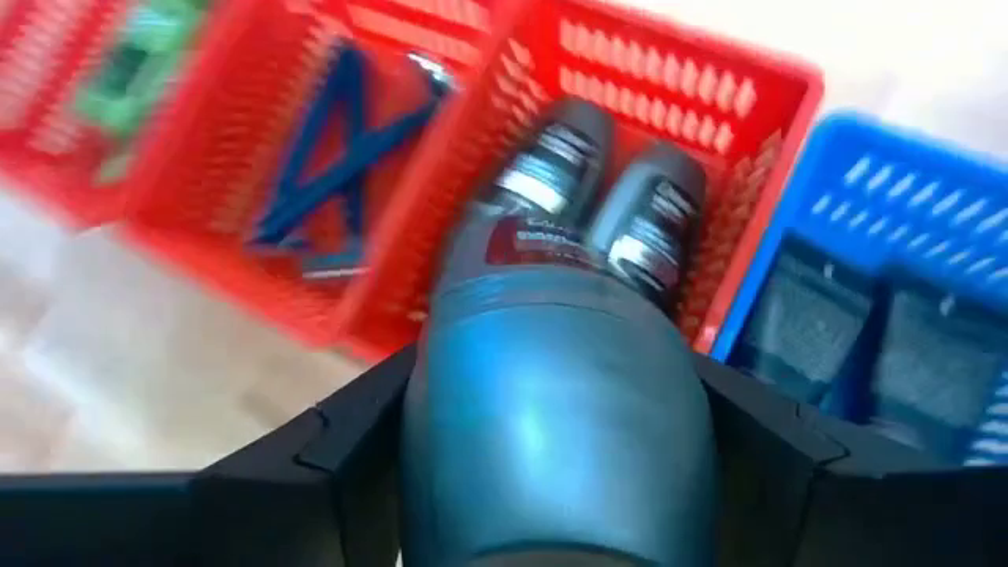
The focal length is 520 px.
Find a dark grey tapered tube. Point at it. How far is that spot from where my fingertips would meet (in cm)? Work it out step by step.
Where the fingertips would meet: pixel (550, 368), depth ~ 10.9 cm
Dark grey tapered tube: pixel (542, 400), depth ~ 6.6 cm
Forward = object depth - fingertip depth = 6.6 - 10.9 = -4.3 cm
Right of the fingertips ~ -0.5 cm
Down from the fingertips ~ -0.3 cm
Straight-line distance = sqrt(forward**2 + right**2 + down**2) = sqrt((-4.3)**2 + (-0.5)**2 + (-0.3)**2) = 4.3 cm
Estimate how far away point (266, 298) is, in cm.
19.2
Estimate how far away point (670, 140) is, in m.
0.218
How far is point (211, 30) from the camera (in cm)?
21.1
